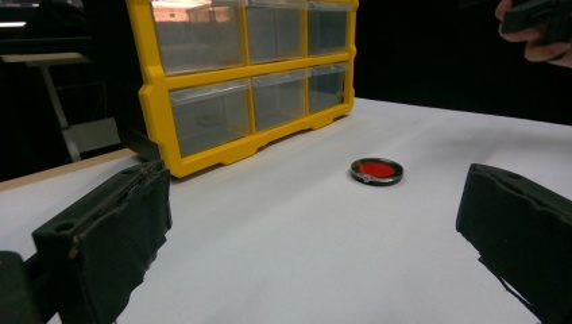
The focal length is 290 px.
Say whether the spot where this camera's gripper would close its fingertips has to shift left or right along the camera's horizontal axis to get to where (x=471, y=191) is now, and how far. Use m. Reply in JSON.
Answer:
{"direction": "right", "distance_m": 0.046}

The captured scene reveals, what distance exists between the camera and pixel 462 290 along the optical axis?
19.4cm

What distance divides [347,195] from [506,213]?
23.8cm

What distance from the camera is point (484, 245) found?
3.26 inches

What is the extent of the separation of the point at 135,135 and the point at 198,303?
253 millimetres

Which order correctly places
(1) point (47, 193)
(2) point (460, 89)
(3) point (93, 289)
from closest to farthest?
(3) point (93, 289), (1) point (47, 193), (2) point (460, 89)

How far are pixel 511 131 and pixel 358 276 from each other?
0.436 metres

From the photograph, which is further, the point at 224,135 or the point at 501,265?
the point at 224,135

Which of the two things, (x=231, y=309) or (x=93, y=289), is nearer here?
(x=93, y=289)

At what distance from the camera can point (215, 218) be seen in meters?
0.280

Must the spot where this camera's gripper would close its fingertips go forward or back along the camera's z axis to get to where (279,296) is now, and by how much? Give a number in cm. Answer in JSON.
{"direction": "forward", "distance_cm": 8.1}

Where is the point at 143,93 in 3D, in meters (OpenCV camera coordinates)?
(-0.144, -0.069, 0.295)

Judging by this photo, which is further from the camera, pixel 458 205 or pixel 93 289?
pixel 458 205

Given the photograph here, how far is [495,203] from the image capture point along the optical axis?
78mm

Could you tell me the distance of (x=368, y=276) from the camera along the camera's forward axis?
20.8 centimetres

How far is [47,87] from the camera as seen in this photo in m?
1.306

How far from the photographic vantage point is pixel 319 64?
1.612 ft

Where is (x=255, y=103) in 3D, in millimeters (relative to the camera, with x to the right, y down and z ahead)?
(-43, -83, 415)

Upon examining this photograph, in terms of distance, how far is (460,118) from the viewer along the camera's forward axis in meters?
0.553

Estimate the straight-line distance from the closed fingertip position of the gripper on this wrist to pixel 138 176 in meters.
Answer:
0.060

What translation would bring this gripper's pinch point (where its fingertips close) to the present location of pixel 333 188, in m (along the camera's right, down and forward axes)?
(0.043, 0.021, 0.212)

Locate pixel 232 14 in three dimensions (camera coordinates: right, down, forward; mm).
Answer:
(-65, -180, 355)

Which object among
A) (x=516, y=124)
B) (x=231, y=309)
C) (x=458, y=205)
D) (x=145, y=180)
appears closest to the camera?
(x=145, y=180)

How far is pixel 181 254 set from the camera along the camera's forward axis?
0.234 m

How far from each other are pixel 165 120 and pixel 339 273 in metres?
0.234

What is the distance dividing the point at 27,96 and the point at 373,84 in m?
1.444

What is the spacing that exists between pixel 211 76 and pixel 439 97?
630 mm
